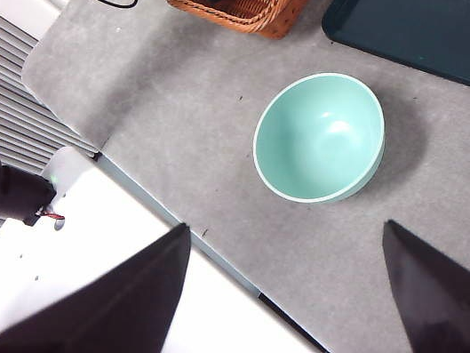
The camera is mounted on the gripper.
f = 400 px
**With the camera turning rightward, would whatever is at the centre of the current view leave the shot earlier or later than the dark tray at (456, 1)?**
earlier

**If this photo were rotated 360 degrees, which side would the dark tray at (456, 1) be on, right or left?**
right

